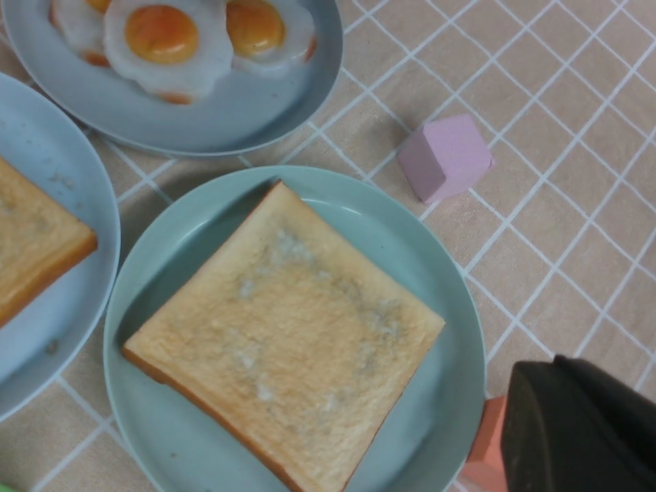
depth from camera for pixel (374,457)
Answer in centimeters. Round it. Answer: It's about 30cm away.
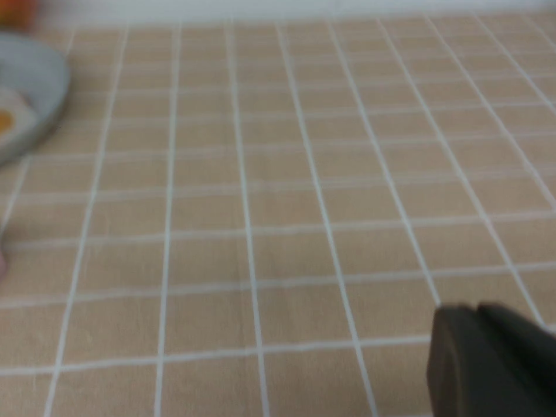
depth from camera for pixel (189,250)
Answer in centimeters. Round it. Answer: It's about 30cm away.
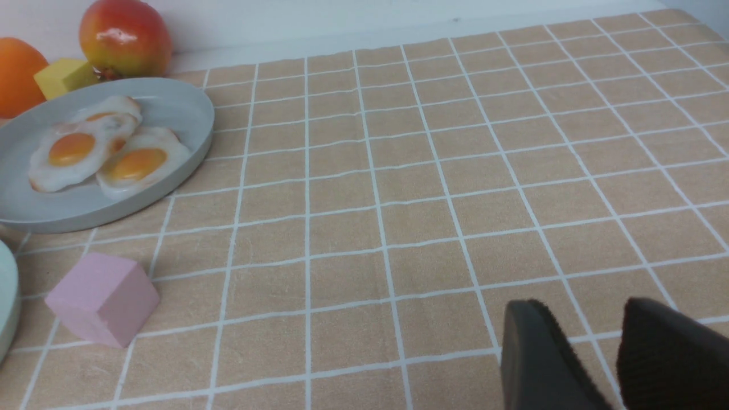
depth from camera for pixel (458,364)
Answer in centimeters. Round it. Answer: It's about 26cm away.
